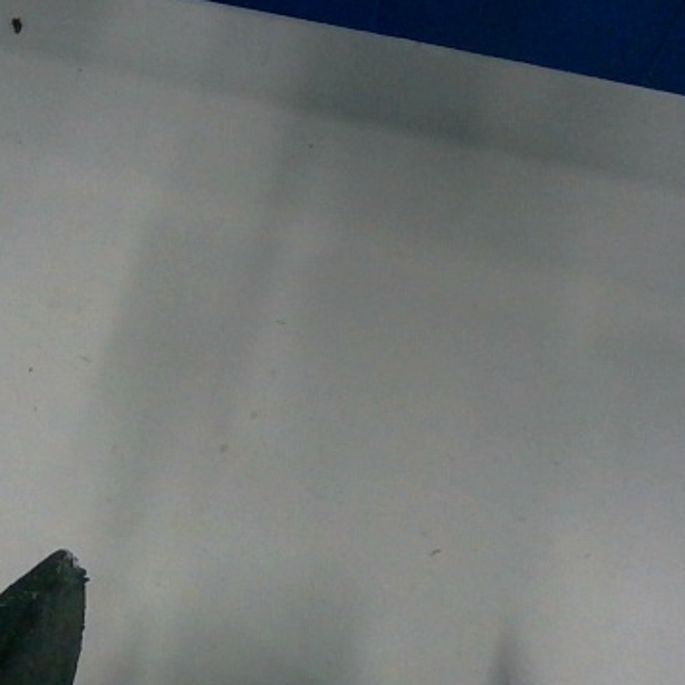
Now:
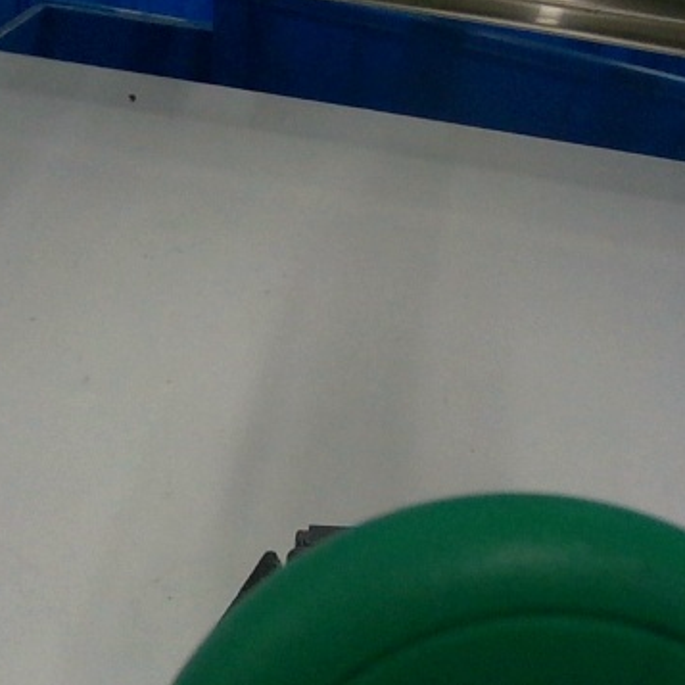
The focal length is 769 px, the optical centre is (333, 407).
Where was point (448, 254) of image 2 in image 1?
[531, 367]
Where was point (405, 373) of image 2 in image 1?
[447, 631]
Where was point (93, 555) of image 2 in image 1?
out of view
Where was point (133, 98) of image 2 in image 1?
[18, 28]
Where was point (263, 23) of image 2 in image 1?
out of view
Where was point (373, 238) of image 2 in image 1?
[406, 334]
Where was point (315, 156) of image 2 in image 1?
[317, 150]
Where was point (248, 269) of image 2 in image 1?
[194, 405]
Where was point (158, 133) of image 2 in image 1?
[57, 103]
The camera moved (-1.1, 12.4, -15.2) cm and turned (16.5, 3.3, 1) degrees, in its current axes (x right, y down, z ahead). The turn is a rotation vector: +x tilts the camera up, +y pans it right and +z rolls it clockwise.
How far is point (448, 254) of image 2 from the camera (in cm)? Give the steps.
Same point in image 1: (531, 367)
Lens distortion: small
With the camera's turn undone = (531, 367) rotated by (-16.5, -3.3, -1) degrees = (490, 588)
Parallax in y = 588 - 254 = 334 px
Pixels from centre = 588 - 407 = 181 px
Depth = (focal length · move down - pixels from centre · move ahead) / parallax = (769 · 12.4 - 181 · (-15.2)) / 334 = (9535.6 - (-2751.2)) / 334 = 12286.8 / 334 = 36.8 cm
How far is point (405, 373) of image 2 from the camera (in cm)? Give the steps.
Same point in image 1: (447, 631)
Lens distortion: small
With the camera's turn undone = (447, 631) rotated by (-16.5, -3.3, -1) degrees = (421, 896)
Parallax in y = 896 - 373 = 523 px
Pixels from centre = 896 - 407 = 489 px
Depth = (focal length · move down - pixels from centre · move ahead) / parallax = (769 · 12.4 - 489 · (-15.2)) / 523 = (9535.6 - (-7432.8)) / 523 = 16968.4 / 523 = 32.4 cm
